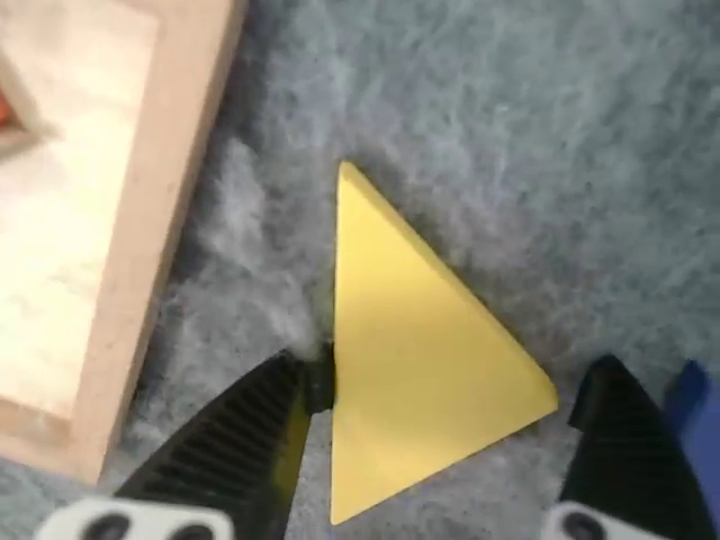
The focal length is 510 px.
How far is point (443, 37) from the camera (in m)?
0.085
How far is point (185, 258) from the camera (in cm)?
10.7
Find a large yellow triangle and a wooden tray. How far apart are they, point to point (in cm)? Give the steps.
Large yellow triangle: pixel (435, 381), depth ~ 11.4 cm
Wooden tray: pixel (110, 83), depth ~ 8.9 cm
Offset across the image ~ 8.4 cm
Depth offset = 11.4 - 8.9 = 2.5 cm
Straight-line distance = sqrt(offset across the image**2 + depth offset**2) = sqrt(8.4**2 + 2.5**2) = 8.8 cm
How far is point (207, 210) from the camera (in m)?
0.101
